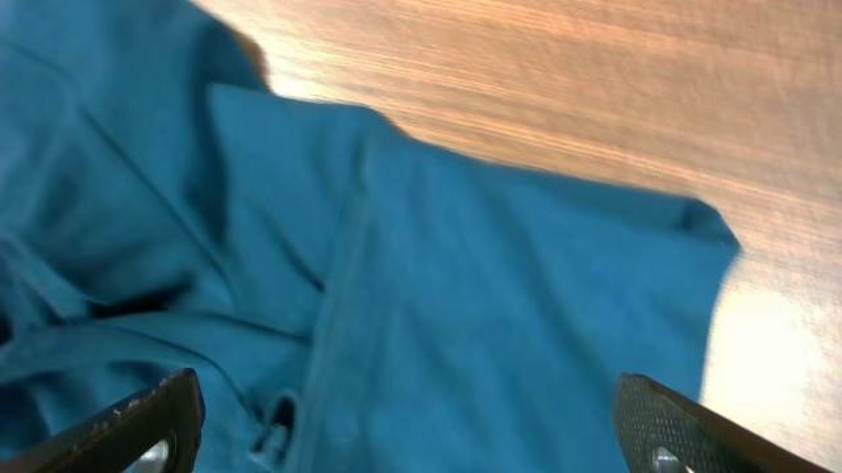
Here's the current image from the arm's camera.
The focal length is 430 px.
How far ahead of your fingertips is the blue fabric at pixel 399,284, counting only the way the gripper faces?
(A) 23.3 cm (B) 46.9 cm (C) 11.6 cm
(C) 11.6 cm

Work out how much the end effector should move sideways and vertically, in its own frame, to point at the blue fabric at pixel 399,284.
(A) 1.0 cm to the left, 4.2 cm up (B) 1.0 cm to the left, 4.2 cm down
(B) 1.0 cm to the left, 4.2 cm down

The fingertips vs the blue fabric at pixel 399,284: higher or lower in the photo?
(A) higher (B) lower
(B) lower

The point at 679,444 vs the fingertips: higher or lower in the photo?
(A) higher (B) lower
(B) lower

